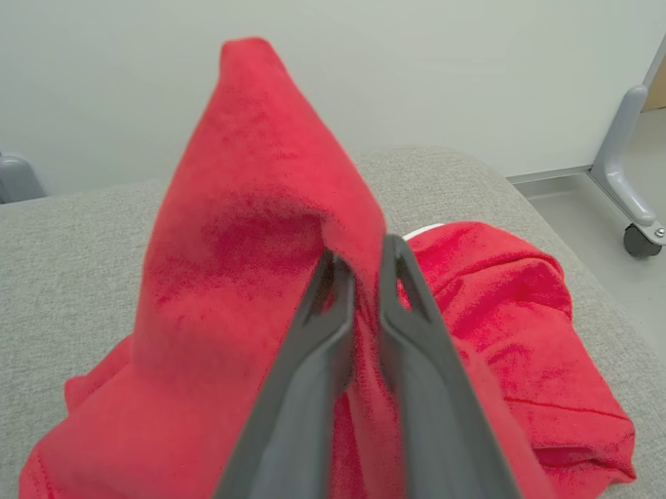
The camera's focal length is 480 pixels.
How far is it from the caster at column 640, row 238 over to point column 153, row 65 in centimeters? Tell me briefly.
My estimate is 86.2 centimetres.
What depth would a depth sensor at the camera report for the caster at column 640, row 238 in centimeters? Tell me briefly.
It's about 86.6 centimetres away.
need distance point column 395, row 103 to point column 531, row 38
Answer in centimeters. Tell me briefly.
About 22.4 centimetres apart.
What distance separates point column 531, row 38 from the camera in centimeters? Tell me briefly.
I'd estimate 68.3 centimetres.
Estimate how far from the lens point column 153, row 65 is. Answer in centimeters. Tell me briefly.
It's about 57.8 centimetres away.
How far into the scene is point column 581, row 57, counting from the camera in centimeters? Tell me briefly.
Its depth is about 72.9 centimetres.
